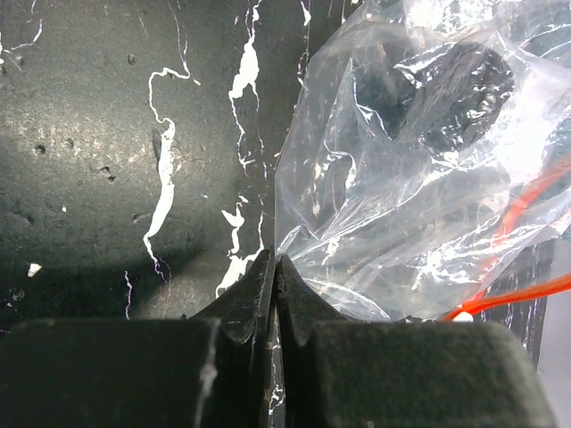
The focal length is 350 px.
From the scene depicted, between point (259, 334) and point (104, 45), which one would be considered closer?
point (259, 334)

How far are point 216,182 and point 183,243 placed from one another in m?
0.031

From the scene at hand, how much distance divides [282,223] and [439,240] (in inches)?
4.15

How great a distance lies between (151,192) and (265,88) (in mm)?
76

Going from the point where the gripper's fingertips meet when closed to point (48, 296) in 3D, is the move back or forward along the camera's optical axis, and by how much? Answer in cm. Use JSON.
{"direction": "back", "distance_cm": 2.9}

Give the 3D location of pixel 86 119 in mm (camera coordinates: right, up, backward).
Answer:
(-68, 34, -122)

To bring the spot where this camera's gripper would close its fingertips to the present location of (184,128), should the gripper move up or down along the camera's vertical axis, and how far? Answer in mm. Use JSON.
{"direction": "up", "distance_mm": 56}

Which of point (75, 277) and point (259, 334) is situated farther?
point (75, 277)

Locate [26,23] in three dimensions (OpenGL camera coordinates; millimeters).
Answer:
(-79, 61, -109)

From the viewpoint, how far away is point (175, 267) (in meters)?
0.151

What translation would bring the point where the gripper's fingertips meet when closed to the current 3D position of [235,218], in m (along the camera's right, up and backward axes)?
(-0.019, 0.018, -0.019)

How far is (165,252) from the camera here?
0.147 metres

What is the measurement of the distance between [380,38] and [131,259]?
0.575 feet

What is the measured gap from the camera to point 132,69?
0.130 m

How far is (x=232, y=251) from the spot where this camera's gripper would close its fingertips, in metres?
0.029

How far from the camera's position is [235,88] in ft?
0.527

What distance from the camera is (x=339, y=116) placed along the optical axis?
7.51 inches

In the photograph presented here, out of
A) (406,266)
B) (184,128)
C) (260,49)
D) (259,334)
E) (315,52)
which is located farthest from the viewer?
(406,266)

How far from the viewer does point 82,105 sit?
121mm

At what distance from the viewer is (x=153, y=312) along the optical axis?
0.146 m

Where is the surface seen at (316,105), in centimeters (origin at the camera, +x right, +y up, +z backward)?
(2.0, 6.0, -18.8)

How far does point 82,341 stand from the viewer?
0.032 metres

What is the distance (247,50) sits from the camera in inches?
6.40

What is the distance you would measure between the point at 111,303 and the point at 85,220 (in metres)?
0.034

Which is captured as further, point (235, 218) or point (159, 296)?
point (235, 218)

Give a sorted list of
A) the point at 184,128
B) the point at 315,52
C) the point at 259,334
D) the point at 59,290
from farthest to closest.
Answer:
1. the point at 315,52
2. the point at 184,128
3. the point at 59,290
4. the point at 259,334

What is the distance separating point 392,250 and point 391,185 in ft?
0.128
